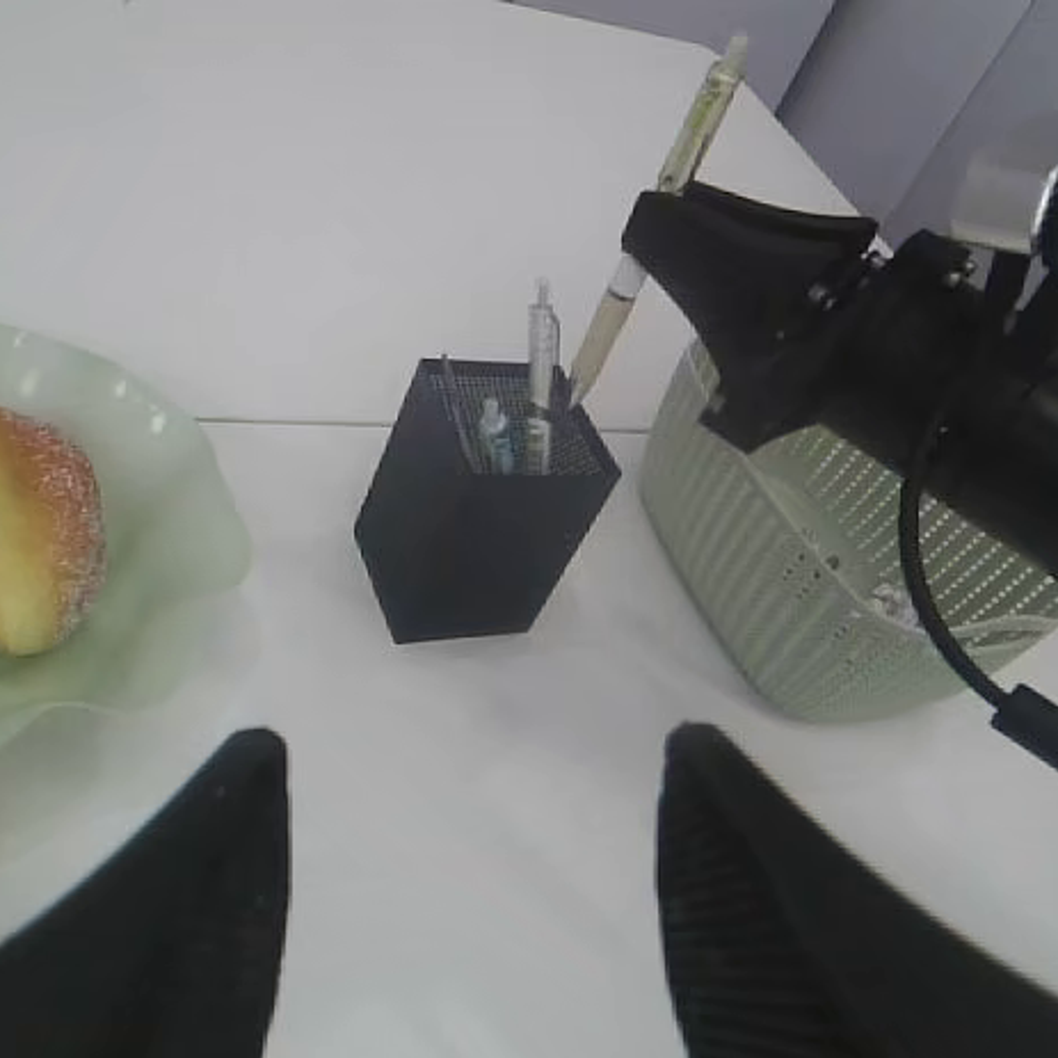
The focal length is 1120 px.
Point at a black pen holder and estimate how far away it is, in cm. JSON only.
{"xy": [467, 547], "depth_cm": 46.4}
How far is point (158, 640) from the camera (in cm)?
42.0
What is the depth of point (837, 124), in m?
1.368
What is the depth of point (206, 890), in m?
0.087
